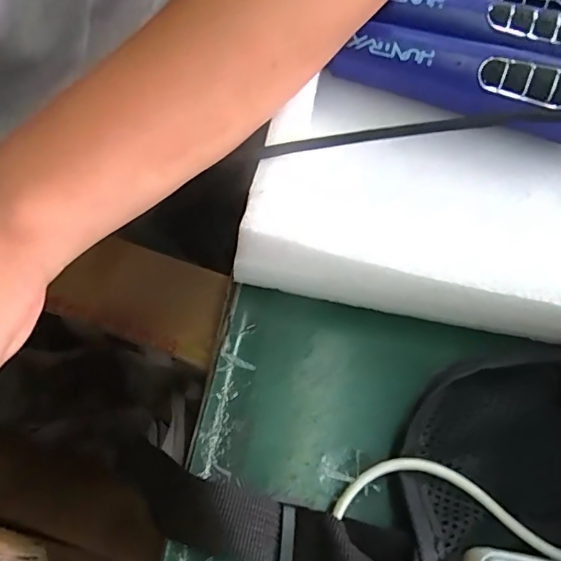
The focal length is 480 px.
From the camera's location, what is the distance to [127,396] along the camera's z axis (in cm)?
57.7

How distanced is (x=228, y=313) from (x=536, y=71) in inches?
8.00

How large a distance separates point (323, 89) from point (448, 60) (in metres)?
0.067

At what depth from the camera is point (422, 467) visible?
0.203 meters

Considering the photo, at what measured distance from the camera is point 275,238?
21.0 centimetres

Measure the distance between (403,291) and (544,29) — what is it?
0.584 feet

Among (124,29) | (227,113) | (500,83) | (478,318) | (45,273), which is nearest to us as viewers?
(45,273)

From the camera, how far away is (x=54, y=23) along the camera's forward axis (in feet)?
0.881

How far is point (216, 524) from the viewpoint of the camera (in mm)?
183

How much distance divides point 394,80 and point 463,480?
20.7cm

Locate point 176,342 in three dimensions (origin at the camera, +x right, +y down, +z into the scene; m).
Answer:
(-0.078, 0.047, 0.354)

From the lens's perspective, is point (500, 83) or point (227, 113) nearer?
point (227, 113)

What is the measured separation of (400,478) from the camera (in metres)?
0.199

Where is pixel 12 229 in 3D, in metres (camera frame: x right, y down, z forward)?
(-0.097, -0.018, 0.169)

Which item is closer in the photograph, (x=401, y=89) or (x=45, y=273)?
(x=45, y=273)

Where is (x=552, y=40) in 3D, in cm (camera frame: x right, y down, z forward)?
(14.9, -13.2, 27.4)

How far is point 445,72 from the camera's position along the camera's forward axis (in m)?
0.263

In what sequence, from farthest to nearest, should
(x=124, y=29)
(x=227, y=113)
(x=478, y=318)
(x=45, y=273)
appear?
(x=124, y=29) → (x=478, y=318) → (x=227, y=113) → (x=45, y=273)

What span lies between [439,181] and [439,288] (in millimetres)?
96

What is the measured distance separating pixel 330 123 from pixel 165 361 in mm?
261

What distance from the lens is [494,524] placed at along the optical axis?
19.9cm

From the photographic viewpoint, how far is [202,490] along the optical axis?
0.188 meters

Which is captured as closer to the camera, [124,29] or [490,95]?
[490,95]
